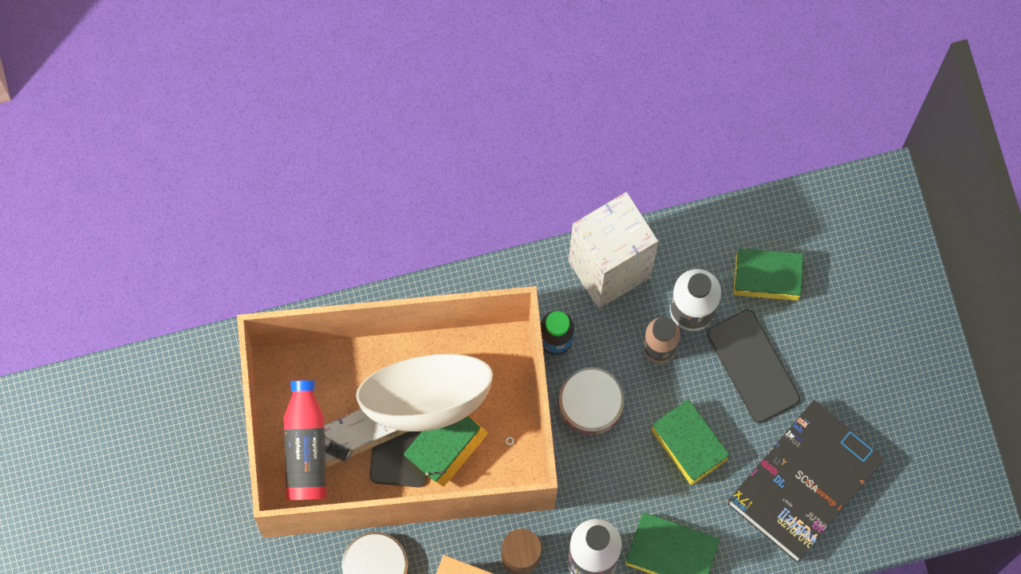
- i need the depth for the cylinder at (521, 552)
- 4.15 m
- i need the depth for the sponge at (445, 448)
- 4.19 m
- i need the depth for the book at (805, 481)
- 4.22 m
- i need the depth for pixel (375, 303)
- 4.12 m
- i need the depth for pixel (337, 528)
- 4.22 m
